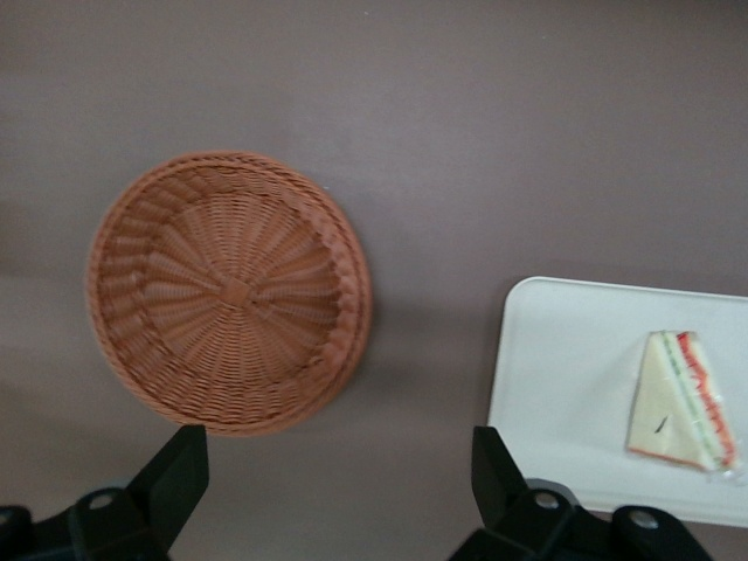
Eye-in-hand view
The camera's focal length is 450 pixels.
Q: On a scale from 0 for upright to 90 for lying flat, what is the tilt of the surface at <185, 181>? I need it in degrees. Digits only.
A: 30
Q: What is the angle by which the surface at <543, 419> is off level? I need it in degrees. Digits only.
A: 0
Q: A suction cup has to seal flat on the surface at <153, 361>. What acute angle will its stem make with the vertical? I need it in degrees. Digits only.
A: 56
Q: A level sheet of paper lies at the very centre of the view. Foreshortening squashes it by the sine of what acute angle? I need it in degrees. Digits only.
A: 82
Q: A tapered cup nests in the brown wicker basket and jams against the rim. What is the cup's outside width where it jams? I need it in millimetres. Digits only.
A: 274
